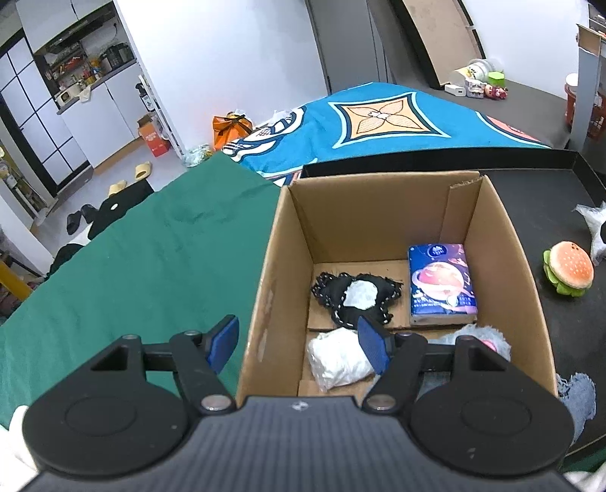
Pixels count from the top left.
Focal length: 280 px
Work out which of the surface at x=398, y=94 and the surface at x=467, y=134 is closer to the camera. Answer: the surface at x=467, y=134
Under 20 inches from the camera, the surface at x=152, y=91? (Y/N) Answer: N
Which is at less depth: the surface at x=362, y=411 or the surface at x=265, y=36? Answer: the surface at x=362, y=411
